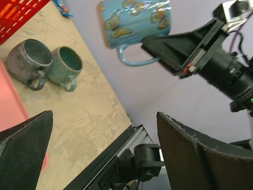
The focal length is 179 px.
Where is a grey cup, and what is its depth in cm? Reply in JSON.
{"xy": [29, 59], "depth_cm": 40.0}
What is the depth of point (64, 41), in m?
0.69
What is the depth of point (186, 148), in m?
0.09
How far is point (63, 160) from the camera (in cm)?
43.3
